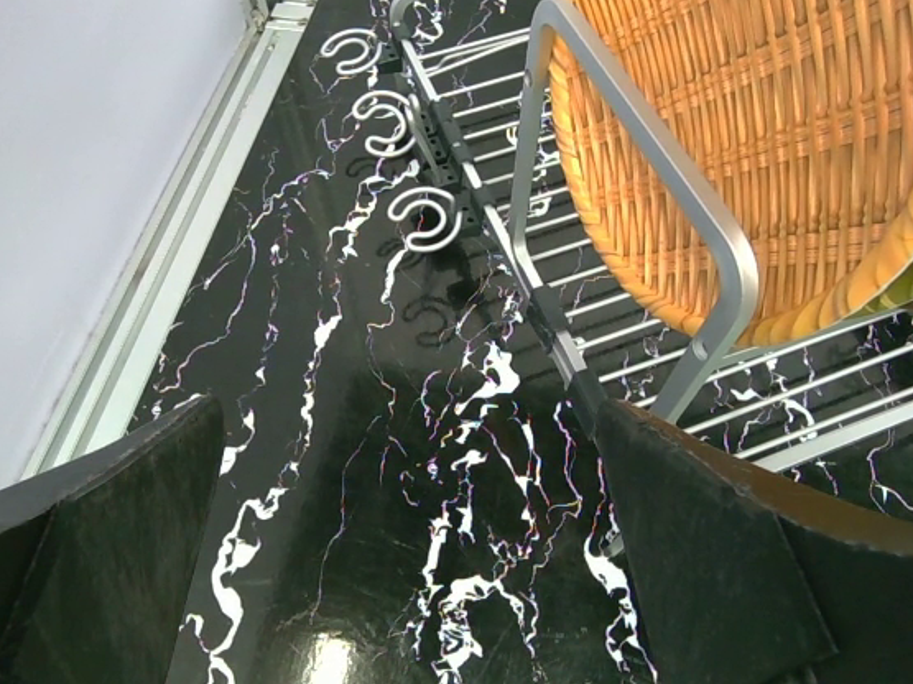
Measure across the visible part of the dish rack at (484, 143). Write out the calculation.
Physical size ≈ 44.2 cm
Opposite edges: (390, 17), (841, 447)
Size in pixels = √((841 - 390)² + (447 - 17)²) = 623 px
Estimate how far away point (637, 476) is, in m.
0.124
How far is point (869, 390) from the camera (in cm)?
41.8
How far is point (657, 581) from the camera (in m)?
0.114
